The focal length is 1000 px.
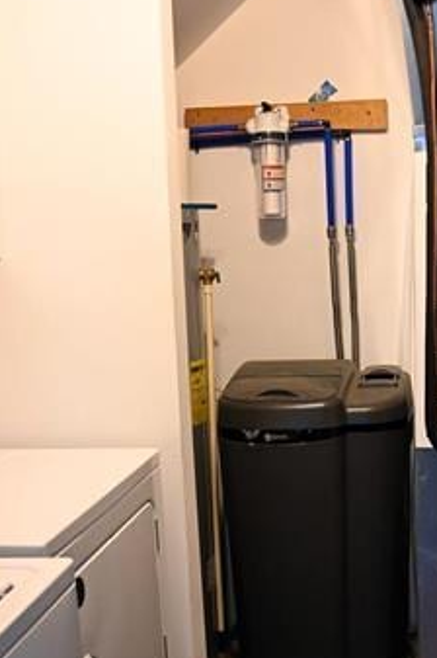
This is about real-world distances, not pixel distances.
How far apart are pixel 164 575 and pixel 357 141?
5.31 ft

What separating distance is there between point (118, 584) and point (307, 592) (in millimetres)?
987

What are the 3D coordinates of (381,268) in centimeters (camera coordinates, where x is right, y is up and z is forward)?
(55, 20, 337)

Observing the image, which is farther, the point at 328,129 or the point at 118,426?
the point at 328,129

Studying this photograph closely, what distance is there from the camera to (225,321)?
139 inches

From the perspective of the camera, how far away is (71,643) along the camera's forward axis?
1.69 metres

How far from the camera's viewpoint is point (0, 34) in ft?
8.12

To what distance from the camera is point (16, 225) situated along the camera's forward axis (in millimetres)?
2533

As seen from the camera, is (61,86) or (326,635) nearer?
(61,86)

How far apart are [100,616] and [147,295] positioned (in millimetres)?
815

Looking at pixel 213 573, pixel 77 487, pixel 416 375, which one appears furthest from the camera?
pixel 213 573

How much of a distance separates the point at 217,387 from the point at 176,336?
1101 millimetres

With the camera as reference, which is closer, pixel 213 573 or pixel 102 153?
pixel 102 153

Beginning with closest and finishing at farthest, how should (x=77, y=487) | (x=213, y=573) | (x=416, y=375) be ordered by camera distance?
(x=77, y=487) → (x=416, y=375) → (x=213, y=573)

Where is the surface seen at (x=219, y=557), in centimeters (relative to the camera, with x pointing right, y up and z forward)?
(0, -76, 331)

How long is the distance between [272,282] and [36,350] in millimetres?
1133

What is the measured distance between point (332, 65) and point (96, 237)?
1.29 metres

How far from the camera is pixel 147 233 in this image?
2.46m

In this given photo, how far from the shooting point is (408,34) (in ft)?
8.90

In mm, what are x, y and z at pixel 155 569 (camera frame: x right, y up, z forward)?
(-151, -574, 2378)

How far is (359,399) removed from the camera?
2.91m

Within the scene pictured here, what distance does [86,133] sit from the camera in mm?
2459

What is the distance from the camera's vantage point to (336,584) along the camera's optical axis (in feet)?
9.58
